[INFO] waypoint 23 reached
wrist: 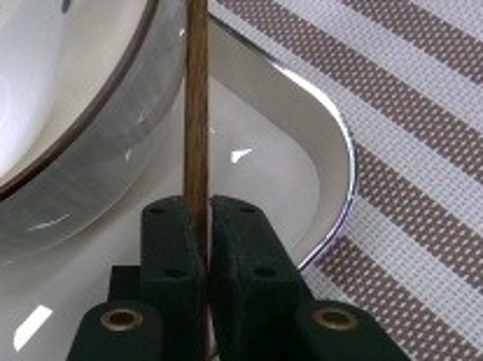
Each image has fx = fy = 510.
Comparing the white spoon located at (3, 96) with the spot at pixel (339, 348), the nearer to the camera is the spot at pixel (339, 348).
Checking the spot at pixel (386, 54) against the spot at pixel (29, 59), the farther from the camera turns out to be the spot at pixel (386, 54).
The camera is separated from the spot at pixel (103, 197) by 11 cm.
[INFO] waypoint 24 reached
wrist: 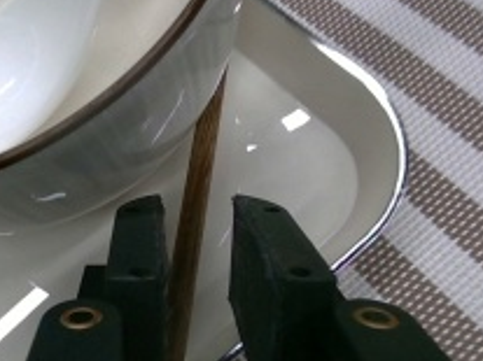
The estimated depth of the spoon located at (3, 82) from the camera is 13 cm.
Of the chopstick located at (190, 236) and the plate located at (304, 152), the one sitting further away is the plate.
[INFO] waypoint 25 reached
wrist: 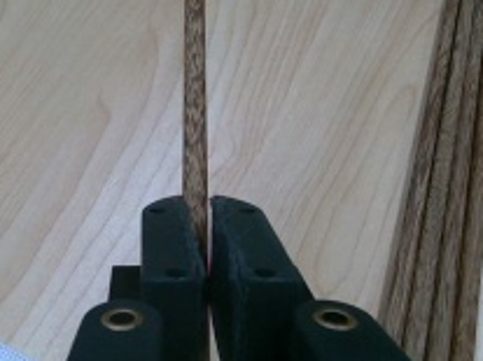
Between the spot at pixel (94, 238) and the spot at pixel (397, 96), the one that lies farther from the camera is the spot at pixel (397, 96).
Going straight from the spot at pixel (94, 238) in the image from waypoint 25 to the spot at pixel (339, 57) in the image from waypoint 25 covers 14 cm.
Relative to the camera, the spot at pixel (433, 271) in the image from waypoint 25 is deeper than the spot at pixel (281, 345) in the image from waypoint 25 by 11 cm.
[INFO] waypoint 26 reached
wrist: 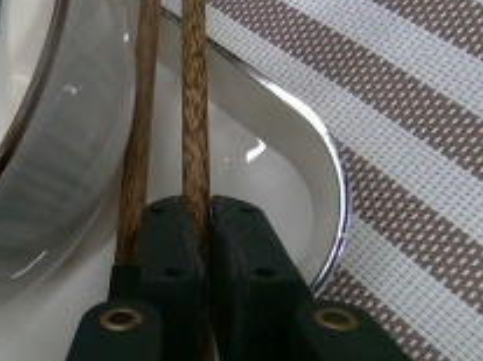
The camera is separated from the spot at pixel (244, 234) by 9 cm.
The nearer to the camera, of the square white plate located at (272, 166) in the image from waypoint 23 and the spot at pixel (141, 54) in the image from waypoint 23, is the spot at pixel (141, 54) in the image from waypoint 23.
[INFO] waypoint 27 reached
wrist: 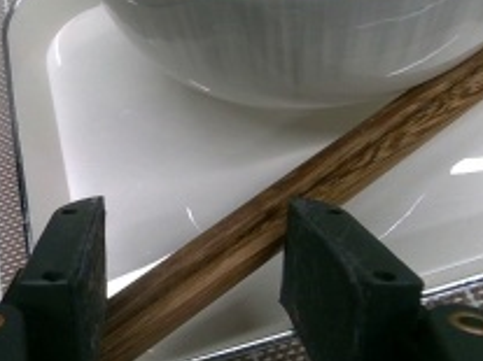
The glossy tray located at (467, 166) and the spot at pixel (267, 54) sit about 7 cm from each other.
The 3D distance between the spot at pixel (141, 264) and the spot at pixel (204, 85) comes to 5 cm.
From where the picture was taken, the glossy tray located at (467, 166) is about 14 cm away.
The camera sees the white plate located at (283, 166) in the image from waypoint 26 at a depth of 13 cm.
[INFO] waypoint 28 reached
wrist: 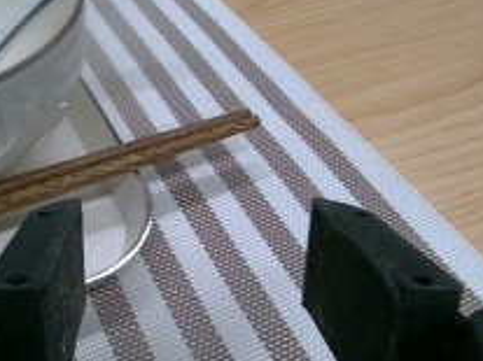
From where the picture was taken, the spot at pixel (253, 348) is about 16 cm away.
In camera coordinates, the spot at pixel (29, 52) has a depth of 17 cm.
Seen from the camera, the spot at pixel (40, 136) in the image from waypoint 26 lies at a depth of 7 cm.
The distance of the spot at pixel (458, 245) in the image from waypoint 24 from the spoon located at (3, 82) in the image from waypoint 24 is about 13 cm.
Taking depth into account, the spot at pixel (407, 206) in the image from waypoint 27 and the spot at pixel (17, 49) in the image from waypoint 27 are 13 cm apart.
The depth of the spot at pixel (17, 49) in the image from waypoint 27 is 16 cm.
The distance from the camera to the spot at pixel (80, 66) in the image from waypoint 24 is 13 cm.
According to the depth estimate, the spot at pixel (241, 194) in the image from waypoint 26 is 13 cm from the camera.
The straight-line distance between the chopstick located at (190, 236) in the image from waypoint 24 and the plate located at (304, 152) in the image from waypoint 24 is 5 cm.
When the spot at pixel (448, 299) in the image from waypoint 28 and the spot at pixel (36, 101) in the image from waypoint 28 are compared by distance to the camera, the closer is the spot at pixel (448, 299) in the image from waypoint 28.
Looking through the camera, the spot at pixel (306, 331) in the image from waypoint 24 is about 8 cm away.
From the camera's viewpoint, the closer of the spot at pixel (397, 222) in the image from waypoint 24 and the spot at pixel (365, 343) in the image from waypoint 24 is the spot at pixel (365, 343) in the image from waypoint 24.
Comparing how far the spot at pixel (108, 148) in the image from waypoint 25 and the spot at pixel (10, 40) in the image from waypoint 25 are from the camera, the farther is the spot at pixel (10, 40) in the image from waypoint 25.
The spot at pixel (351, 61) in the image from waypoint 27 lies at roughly 10 cm from the camera.
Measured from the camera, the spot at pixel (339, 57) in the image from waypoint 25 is 25 cm away.
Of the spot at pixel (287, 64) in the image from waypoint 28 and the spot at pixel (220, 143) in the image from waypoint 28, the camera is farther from the spot at pixel (287, 64) in the image from waypoint 28.
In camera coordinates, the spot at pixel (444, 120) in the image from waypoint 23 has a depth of 15 cm.
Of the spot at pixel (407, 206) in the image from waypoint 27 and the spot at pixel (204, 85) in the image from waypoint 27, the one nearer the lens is the spot at pixel (204, 85) in the image from waypoint 27.
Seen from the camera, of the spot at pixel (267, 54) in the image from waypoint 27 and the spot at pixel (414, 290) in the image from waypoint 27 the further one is the spot at pixel (267, 54) in the image from waypoint 27.
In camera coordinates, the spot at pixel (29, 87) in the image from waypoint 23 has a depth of 13 cm.
